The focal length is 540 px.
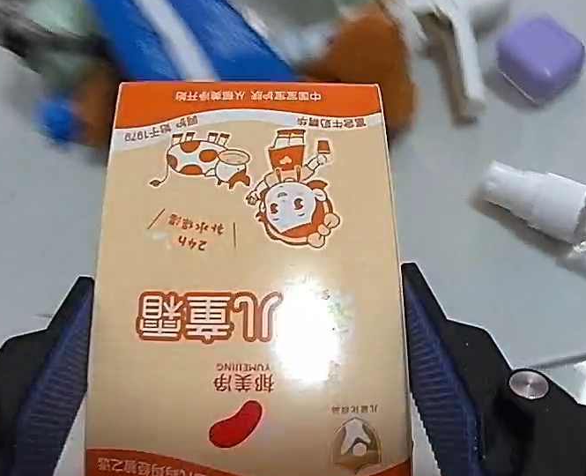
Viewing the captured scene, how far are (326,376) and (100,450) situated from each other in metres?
0.05

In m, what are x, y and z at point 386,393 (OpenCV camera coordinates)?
(0.018, 0.030, 0.101)

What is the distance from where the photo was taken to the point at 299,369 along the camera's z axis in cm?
10.2

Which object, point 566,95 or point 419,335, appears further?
point 566,95

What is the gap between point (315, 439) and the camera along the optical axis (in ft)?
0.32

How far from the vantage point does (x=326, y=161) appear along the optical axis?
11.7 cm

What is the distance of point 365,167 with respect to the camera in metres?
0.12

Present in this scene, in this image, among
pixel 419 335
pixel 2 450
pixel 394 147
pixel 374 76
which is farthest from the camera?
pixel 394 147

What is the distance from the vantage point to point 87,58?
0.789 ft

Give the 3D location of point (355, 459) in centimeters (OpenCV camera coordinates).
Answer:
(1.2, 4.2, 9.7)

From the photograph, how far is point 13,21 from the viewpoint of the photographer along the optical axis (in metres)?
0.23

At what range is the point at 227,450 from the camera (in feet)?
0.32

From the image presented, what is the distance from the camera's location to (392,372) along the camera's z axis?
0.336ft

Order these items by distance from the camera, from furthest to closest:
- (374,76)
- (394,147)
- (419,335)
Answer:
(394,147) > (374,76) > (419,335)

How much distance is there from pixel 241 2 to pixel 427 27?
4.30 inches

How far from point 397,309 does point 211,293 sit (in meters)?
0.04

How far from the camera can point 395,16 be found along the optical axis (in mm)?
176

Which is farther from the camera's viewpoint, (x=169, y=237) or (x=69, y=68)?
(x=69, y=68)

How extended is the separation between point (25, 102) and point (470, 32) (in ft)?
0.82

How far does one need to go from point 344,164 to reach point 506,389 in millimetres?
60

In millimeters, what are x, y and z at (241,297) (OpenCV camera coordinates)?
(-10, 12, 106)

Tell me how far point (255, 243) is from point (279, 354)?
2.3 centimetres
